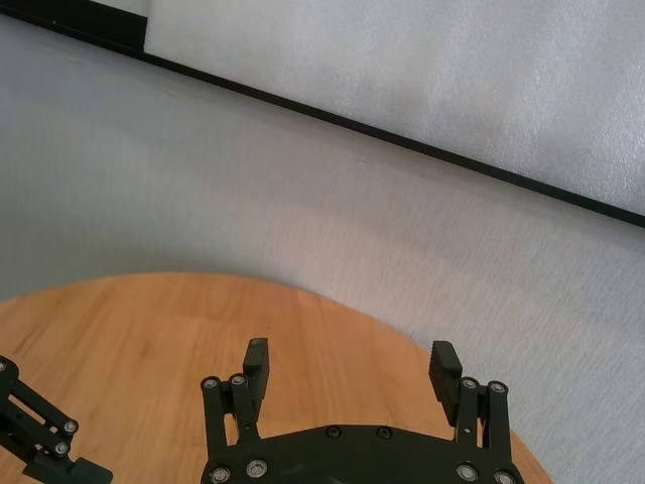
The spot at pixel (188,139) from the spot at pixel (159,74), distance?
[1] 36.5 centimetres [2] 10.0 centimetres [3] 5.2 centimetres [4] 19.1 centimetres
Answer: [2] 10.0 centimetres
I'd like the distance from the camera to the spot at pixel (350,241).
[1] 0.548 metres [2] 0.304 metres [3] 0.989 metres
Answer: [1] 0.548 metres
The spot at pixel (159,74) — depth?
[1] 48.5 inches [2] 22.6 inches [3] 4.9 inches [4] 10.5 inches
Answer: [2] 22.6 inches
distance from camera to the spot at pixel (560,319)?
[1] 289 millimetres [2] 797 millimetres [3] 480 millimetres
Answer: [3] 480 millimetres
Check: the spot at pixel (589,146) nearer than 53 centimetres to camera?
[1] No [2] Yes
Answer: [2] Yes
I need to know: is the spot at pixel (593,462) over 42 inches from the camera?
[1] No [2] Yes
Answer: [1] No
